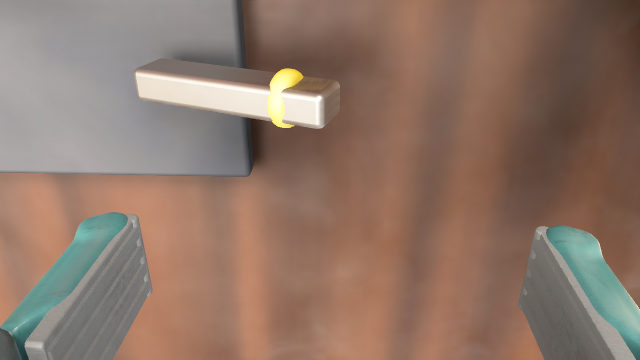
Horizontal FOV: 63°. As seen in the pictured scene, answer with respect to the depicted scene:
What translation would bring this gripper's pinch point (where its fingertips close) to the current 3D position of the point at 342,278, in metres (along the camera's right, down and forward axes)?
(0.006, 0.021, 0.085)

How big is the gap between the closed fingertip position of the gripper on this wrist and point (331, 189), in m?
0.07

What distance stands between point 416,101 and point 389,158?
2.3cm

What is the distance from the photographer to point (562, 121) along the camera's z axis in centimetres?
18.2

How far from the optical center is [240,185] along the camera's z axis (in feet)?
0.66

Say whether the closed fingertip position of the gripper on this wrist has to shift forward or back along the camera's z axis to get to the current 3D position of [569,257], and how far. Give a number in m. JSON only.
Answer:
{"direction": "back", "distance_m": 0.021}

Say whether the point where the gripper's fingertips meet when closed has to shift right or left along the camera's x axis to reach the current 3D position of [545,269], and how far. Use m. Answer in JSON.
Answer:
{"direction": "right", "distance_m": 0.047}

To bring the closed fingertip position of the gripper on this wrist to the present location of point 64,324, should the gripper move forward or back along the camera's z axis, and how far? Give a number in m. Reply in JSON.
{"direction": "back", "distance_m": 0.035}

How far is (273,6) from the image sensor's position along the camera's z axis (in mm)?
167

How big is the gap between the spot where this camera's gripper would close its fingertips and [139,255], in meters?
0.05

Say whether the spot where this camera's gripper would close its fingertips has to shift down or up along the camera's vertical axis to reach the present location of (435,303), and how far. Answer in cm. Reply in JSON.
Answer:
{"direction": "down", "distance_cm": 3.3}

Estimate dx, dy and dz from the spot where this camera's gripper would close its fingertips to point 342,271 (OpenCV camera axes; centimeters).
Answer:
(0.6, 1.8, 8.3)

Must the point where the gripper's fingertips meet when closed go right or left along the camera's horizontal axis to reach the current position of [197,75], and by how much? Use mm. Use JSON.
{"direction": "left", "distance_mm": 37}

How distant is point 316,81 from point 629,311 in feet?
0.29

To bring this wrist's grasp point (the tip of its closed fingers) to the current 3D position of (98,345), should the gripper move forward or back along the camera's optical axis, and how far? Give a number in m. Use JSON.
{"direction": "back", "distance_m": 0.023}

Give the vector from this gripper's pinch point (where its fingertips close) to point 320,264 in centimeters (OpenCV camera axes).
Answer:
(-0.3, 1.5, 8.2)

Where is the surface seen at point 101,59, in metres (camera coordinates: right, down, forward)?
(-0.070, -0.038, 0.168)

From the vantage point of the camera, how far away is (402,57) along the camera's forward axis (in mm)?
173

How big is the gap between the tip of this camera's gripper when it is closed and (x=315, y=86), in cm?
4.4
